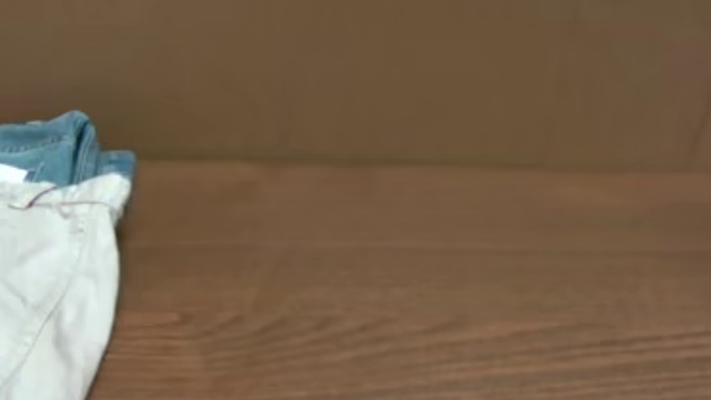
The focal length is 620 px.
[INFO] camera depth of the plain brown wall at (448, 14): 57.8 cm
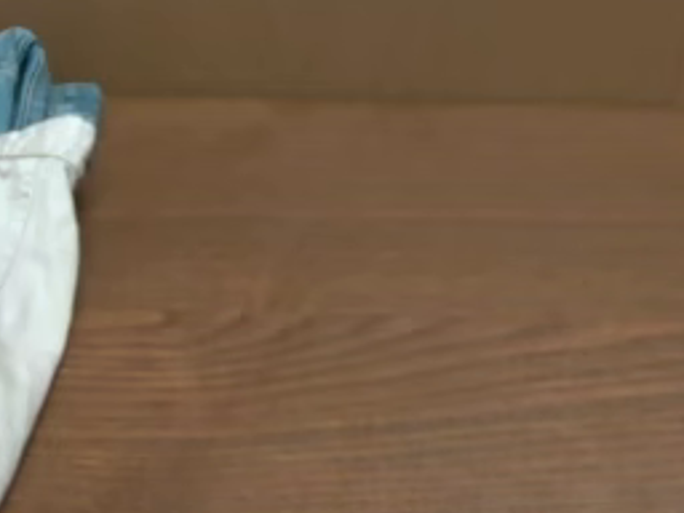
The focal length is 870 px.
[INFO] camera depth of pixel (359, 321): 40.9 cm
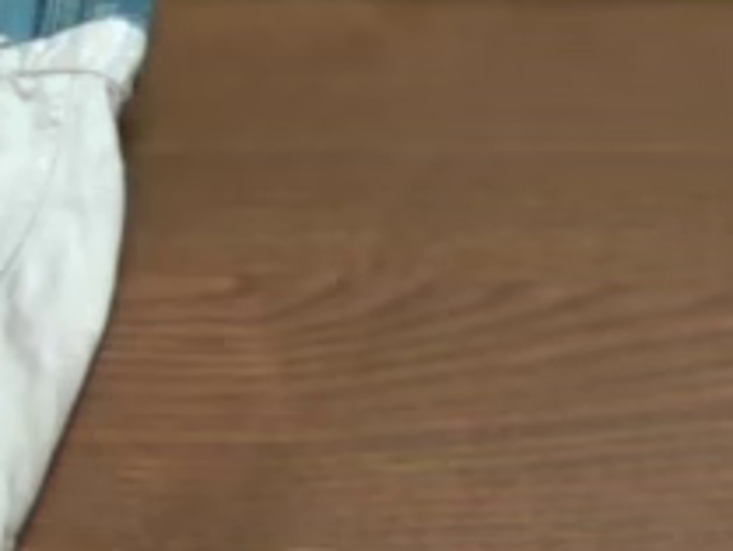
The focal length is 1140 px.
[INFO] camera depth of pixel (5, 545): 31.7 cm
